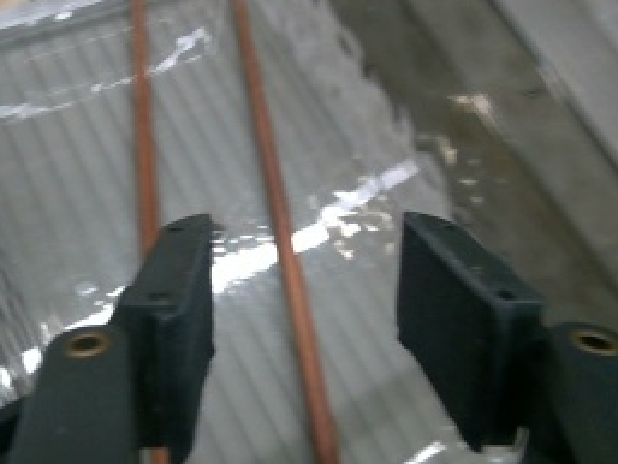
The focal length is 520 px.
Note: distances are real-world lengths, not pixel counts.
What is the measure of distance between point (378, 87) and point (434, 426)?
13.3 cm

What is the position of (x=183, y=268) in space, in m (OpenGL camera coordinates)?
(-0.020, -0.006, -0.083)

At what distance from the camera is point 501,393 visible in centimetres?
7.7

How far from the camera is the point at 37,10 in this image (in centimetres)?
22.0

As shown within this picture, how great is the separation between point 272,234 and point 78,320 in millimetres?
81

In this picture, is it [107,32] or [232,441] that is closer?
[232,441]

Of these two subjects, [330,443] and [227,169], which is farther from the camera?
[227,169]

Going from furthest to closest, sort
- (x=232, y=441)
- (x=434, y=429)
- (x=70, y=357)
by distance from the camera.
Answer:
(x=434, y=429) → (x=232, y=441) → (x=70, y=357)

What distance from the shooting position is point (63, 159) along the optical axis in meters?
0.20

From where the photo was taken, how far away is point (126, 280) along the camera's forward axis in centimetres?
19.2

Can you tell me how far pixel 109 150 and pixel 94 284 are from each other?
5.7 cm

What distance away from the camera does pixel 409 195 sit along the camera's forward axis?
21.8 cm

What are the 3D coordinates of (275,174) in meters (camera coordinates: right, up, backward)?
(-0.015, 0.024, -0.219)

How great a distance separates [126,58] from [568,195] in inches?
7.37

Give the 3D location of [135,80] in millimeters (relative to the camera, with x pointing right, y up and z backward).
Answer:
(-76, 67, -222)

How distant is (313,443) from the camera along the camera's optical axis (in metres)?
0.19

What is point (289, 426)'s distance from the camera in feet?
0.62

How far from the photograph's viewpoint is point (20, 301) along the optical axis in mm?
178

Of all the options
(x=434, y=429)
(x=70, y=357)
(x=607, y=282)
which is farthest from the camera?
(x=434, y=429)

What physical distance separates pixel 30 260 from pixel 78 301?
0.079ft

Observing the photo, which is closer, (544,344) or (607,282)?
(544,344)

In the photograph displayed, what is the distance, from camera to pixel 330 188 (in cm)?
22.8
